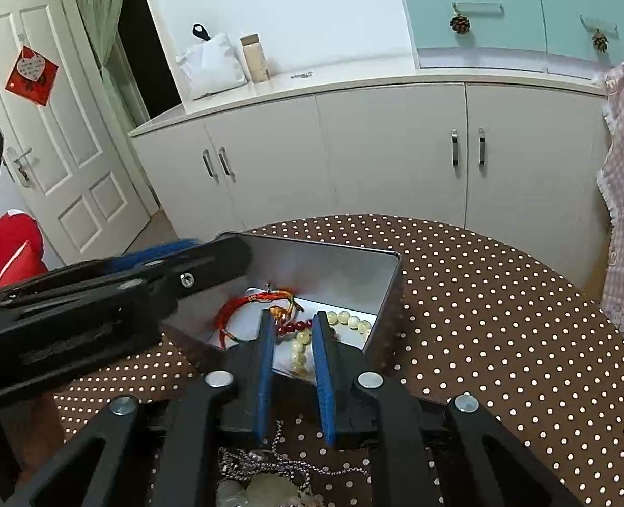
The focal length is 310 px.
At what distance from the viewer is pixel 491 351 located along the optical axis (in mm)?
179

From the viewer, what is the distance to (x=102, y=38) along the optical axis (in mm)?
1312

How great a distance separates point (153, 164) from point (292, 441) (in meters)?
1.137

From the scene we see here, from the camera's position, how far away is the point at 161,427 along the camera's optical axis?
6.3cm

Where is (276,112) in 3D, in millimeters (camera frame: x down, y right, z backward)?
(-371, -90, -775)

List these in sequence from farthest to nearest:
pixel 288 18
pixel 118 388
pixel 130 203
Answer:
pixel 130 203
pixel 288 18
pixel 118 388

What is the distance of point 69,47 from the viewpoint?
3.970 feet

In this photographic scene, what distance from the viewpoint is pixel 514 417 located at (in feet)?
0.461

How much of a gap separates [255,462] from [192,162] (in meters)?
1.000

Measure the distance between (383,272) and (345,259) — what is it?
25 millimetres

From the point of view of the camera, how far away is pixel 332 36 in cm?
95.9

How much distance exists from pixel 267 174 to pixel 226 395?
894mm

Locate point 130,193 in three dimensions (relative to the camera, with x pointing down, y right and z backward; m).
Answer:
(-0.409, -1.249, -1.903)

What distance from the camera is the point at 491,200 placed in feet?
2.381

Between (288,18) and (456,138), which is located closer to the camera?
(456,138)

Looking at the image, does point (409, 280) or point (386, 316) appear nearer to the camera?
point (386, 316)

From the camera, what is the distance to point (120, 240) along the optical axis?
1.799 metres

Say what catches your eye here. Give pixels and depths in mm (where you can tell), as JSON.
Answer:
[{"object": "red cord bracelet", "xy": [232, 306]}, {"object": "white cabinet", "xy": [394, 155], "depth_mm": 749}, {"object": "white door", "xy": [48, 140], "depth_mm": 1201}, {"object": "cream bead bracelet", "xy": [345, 318]}, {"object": "silver tin box", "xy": [386, 290]}, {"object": "round brown polka-dot table", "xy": [521, 318], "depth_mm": 189}]
